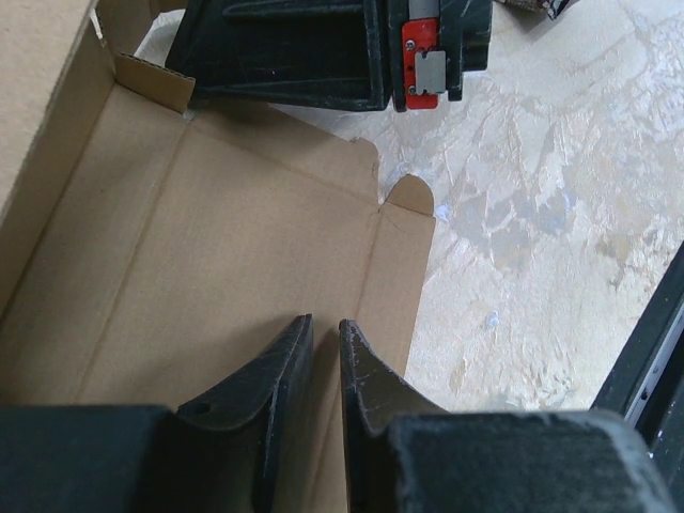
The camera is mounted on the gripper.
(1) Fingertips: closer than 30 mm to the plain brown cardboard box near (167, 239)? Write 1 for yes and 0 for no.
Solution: 0
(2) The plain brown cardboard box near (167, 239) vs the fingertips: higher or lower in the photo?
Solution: higher
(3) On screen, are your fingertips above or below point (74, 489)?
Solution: above
